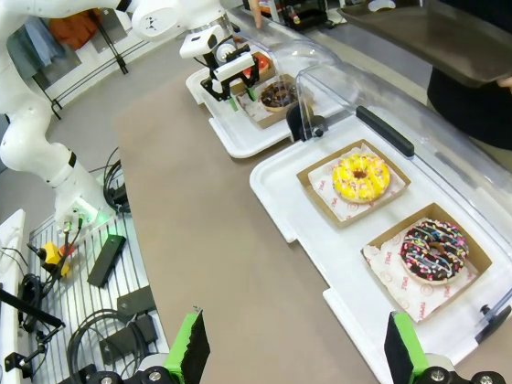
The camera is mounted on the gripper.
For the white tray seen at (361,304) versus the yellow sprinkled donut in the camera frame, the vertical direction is down.
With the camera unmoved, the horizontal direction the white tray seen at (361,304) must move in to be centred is left.
